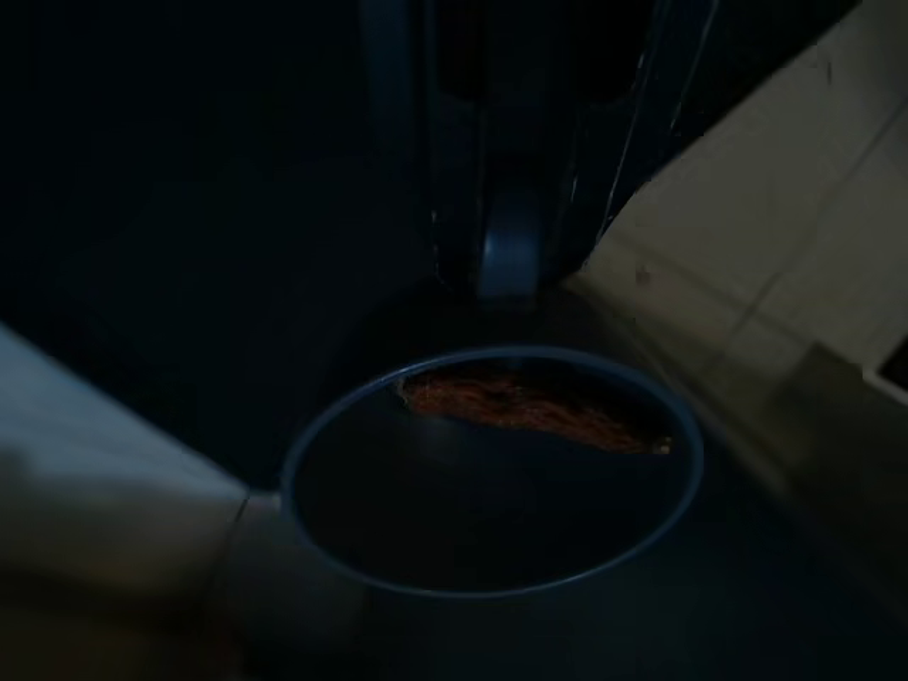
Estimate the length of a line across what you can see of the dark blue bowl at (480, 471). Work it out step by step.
True span ≈ 8.9 cm
Edge pixels: (284, 471), (701, 471)
Apparent span = 701 − 284 = 417 px
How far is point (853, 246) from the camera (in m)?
0.888
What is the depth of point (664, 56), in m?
0.058
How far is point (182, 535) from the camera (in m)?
0.895
